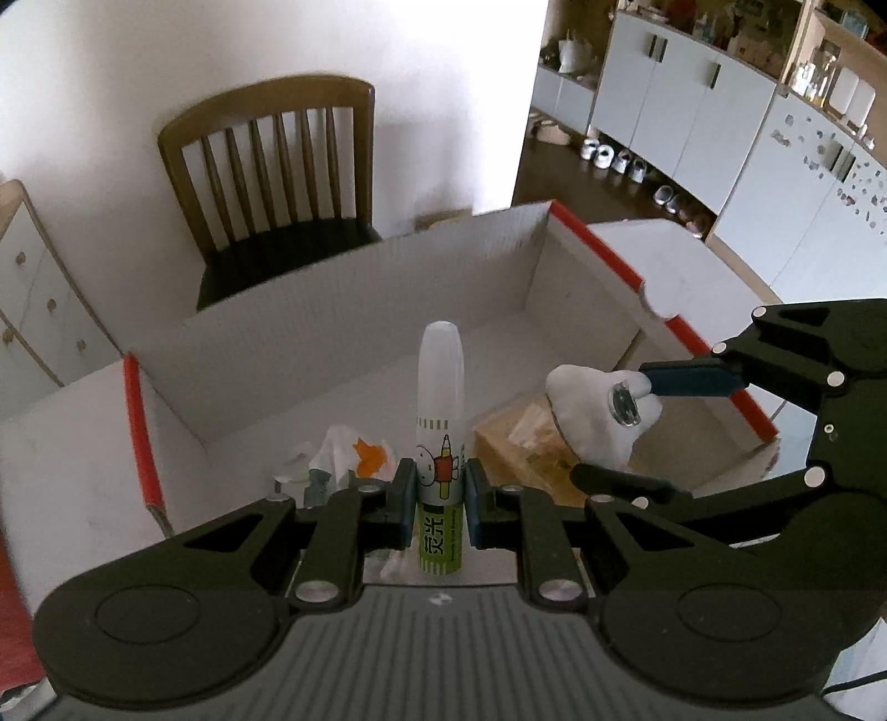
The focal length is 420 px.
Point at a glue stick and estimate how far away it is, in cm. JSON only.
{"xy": [440, 443], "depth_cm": 13.7}
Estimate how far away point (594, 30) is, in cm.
181.0
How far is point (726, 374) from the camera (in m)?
0.141
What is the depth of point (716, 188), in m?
1.567
